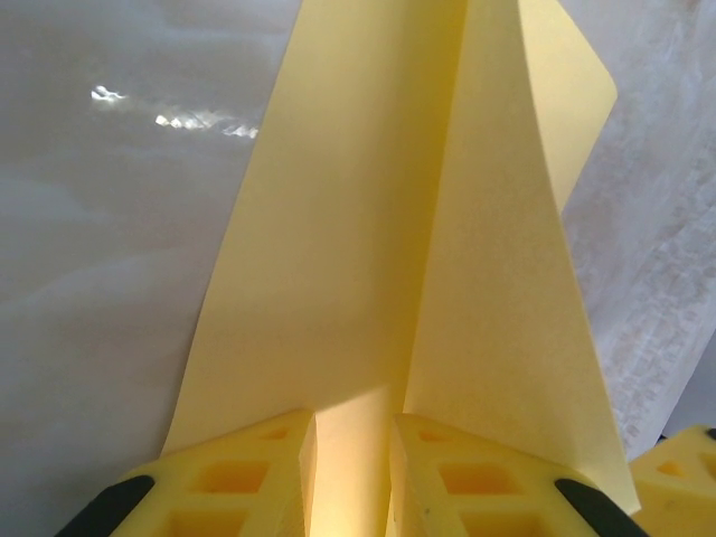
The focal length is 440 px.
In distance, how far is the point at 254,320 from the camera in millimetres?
74

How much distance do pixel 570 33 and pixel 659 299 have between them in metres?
0.20

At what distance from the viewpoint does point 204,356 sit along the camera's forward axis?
0.07 meters

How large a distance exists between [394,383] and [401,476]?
0.03 meters

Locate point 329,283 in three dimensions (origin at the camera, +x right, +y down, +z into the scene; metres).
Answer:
(-0.004, 0.002, 0.081)

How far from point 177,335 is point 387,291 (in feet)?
0.14

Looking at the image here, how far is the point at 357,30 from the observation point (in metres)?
0.07

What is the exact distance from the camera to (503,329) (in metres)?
0.08

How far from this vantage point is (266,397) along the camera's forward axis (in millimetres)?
82

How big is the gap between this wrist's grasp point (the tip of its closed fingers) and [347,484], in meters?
0.02

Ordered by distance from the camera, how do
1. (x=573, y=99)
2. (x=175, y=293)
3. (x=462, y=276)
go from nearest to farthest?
(x=175, y=293) → (x=462, y=276) → (x=573, y=99)

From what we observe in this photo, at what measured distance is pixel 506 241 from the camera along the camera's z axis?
7.7cm

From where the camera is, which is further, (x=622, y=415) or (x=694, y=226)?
(x=622, y=415)

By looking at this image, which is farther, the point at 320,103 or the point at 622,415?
the point at 622,415

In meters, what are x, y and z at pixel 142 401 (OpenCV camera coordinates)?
(-0.033, 0.020, 0.068)

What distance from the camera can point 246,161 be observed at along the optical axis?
0.209 ft

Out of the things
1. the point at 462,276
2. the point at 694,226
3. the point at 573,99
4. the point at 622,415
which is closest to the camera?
the point at 462,276

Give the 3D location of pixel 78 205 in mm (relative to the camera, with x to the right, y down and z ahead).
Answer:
(-33, -8, 53)

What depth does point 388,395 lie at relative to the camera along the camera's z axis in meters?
0.10

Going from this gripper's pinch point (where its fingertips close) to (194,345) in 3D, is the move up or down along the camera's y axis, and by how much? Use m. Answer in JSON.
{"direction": "up", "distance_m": 0.023}

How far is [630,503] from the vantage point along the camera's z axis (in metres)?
0.07

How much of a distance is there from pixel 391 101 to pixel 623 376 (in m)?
0.26

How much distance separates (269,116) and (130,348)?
0.04m

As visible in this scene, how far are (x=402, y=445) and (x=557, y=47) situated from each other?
3.65 inches

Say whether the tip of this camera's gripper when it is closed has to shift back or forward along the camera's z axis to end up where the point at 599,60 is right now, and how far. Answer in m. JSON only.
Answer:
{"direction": "forward", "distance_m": 0.019}

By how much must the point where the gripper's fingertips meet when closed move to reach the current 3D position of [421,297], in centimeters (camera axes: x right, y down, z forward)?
(1.5, -2.9, 0.5)

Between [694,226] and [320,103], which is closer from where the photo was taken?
[320,103]
